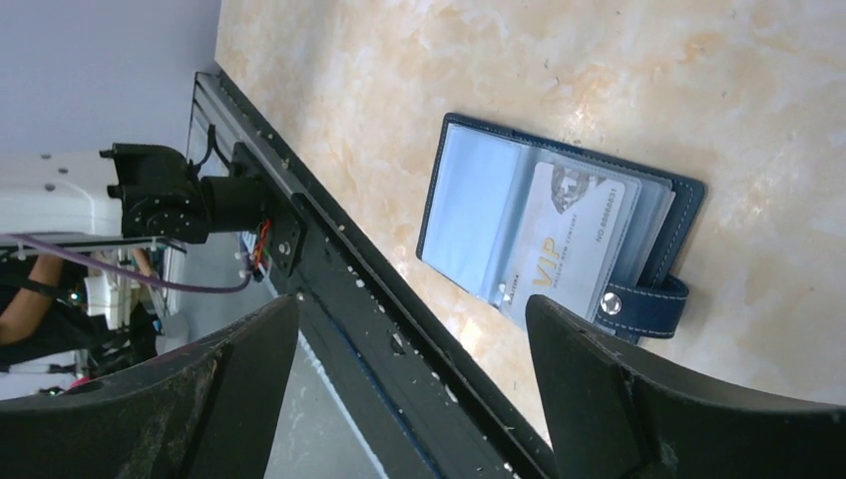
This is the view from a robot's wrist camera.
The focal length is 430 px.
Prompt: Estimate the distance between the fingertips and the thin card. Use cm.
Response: 10.2 cm

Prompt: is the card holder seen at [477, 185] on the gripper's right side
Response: yes

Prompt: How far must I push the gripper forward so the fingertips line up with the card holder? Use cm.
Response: 11.4 cm

